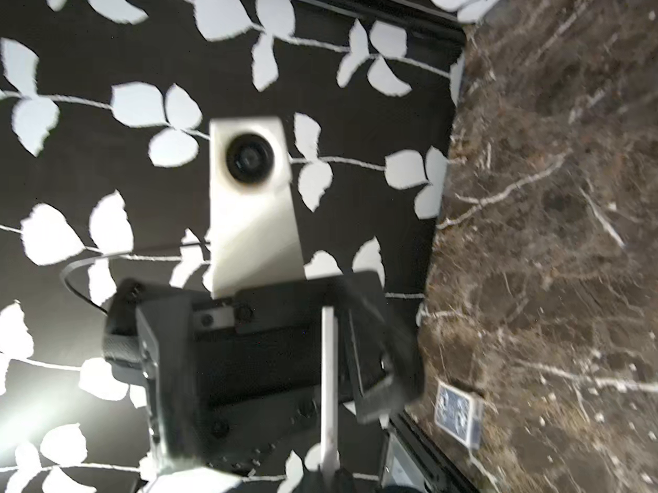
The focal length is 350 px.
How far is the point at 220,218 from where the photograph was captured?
0.166 m

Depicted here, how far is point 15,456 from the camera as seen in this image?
1.962ft

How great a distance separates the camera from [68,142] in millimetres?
632

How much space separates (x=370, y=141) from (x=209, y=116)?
311 mm

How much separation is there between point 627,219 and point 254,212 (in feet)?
1.215

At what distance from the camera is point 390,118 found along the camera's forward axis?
0.736 m

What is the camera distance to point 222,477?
286mm

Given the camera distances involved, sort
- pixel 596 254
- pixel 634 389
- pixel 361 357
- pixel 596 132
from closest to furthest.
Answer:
pixel 361 357
pixel 634 389
pixel 596 254
pixel 596 132

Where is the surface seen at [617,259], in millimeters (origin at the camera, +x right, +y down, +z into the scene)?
(281, 13, 350)

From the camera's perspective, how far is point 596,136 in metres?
0.401

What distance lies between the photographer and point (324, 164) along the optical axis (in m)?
0.711

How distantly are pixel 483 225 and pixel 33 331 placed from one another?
0.792 meters

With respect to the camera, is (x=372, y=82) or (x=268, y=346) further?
(x=372, y=82)

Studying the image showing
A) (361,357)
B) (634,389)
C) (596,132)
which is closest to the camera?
(361,357)

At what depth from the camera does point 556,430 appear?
37.2cm

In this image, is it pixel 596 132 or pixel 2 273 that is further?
pixel 2 273

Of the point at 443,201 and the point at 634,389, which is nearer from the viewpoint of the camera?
the point at 634,389

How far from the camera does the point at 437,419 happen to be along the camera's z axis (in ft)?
1.803

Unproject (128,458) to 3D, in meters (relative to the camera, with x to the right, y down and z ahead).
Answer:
(-0.384, 0.378, 0.634)

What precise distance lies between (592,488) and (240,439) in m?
0.368

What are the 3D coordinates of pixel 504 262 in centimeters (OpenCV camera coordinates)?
(24.6, 2.3, 50.1)

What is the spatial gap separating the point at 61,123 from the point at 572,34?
31.13 inches

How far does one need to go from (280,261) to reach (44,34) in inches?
29.01
